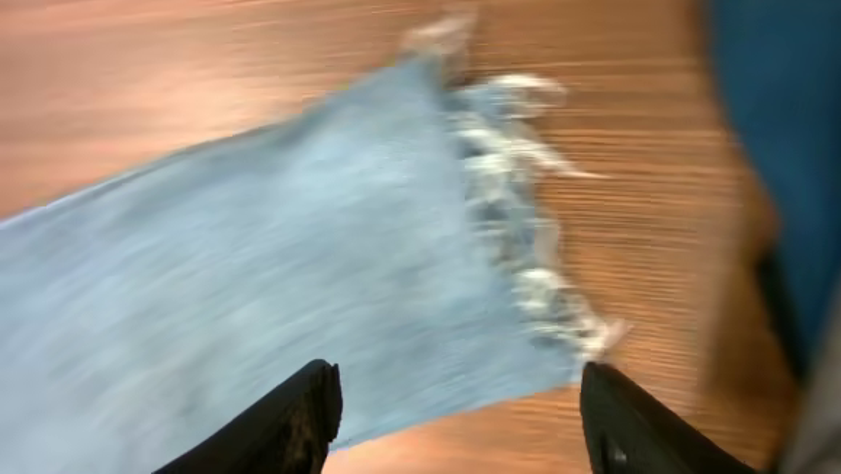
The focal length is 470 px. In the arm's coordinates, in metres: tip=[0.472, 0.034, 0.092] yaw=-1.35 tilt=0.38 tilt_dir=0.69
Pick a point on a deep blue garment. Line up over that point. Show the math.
Deep blue garment: pixel (821, 10)
Spot straight below the gripper: (506, 275)
Gap right in the image ≈ 0.103 m
Gap up in the image ≈ 0.095 m
Image right, in the arm's axes = (cos(yaw), sin(yaw)) = (cos(-1.35), sin(-1.35)) = (0.219, -0.976)
Image up, in the arm's axes = (-sin(yaw), cos(yaw)) = (0.976, 0.219)
Move = gap right × image right + gap up × image up = 0.103 × (0.219, -0.976) + 0.095 × (0.976, 0.219) = (0.115, -0.080) m
New position = tip + move = (0.472, 0.034) + (0.115, -0.080) = (0.587, -0.046) m
Distance to move = √(0.115² + (-0.080)²) = 0.140 m
Lined up before moving (within 0.02 m)? 0.140 ≥ 0.02, so no
